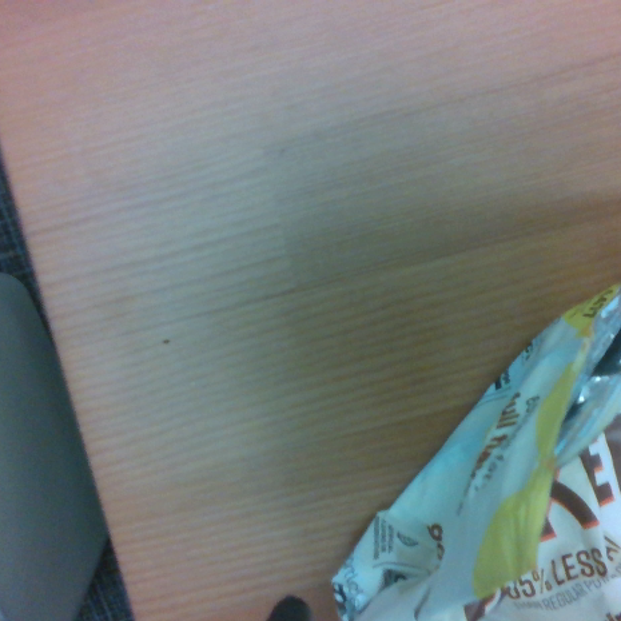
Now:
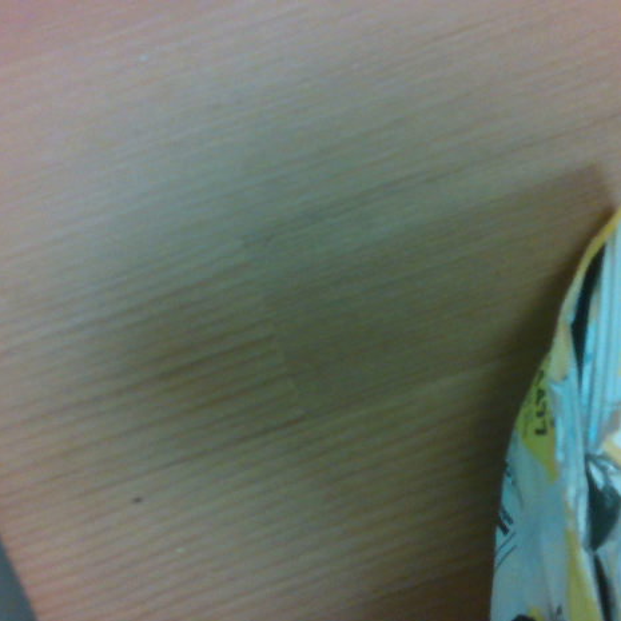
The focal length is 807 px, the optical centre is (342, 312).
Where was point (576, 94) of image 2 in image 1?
[515, 70]
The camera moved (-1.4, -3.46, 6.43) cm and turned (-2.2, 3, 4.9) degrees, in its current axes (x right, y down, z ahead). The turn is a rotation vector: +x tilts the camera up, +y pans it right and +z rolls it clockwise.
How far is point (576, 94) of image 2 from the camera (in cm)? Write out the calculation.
Match in image 1: (515, 70)
Lens distortion: small
With the camera's turn undone = (515, 70) rotated by (2.2, -3, -4.9) degrees = (451, 26)
Disparity in x = 451 - 576 = -125 px
Pixels from centre = 451 - 342 = 109 px
Depth = (focal length * move right - pixels from centre * move ahead) / disparity = (807 * (-1.4) - 109 * 6.43) / (-125) = (-1129.8 - 700.87) / (-125) = -1830.67 / (-125) = 14.6 cm
